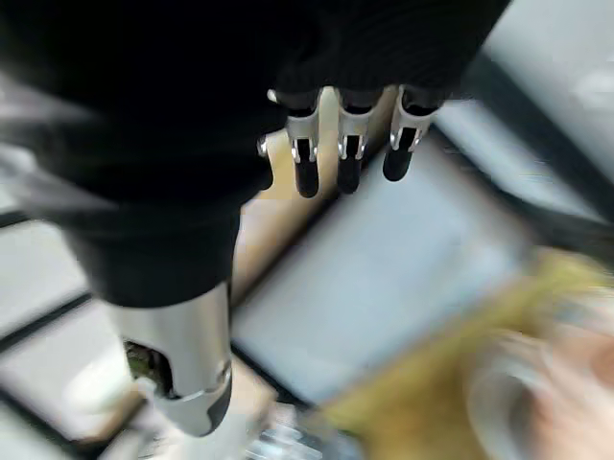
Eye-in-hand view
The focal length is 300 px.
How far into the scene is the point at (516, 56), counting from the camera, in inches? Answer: About 8.0 in.
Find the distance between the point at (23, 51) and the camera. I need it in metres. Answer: 0.042 m from the camera.
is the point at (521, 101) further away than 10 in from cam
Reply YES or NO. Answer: NO.
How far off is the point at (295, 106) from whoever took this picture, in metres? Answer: Roughly 0.114 m from the viewpoint.
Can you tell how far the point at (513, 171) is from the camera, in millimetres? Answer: I'd say 357 mm.
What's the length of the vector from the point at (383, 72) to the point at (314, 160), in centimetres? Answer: Around 9.7 cm, point to point.
